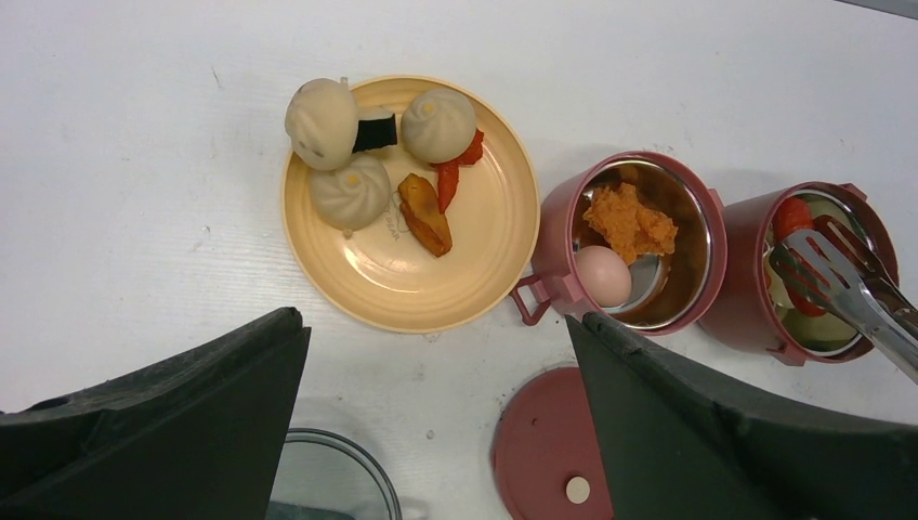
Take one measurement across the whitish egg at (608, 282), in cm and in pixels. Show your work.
True size ≈ 5.4 cm
Endpoints: (590, 246), (619, 304)
Apparent size = √((619 - 590)² + (304 - 246)²) = 65 px
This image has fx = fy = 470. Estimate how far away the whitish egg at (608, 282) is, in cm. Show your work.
Distance = focal length · true size / apparent size = 470 · 5.4 / 65 = 39.0 cm
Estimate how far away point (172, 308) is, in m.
0.330
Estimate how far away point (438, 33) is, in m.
0.403
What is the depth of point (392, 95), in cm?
36.5
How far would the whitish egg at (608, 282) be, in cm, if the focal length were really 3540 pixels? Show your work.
Distance = focal length · true size / apparent size = 3540 · 5.4 / 65 = 294.1 cm
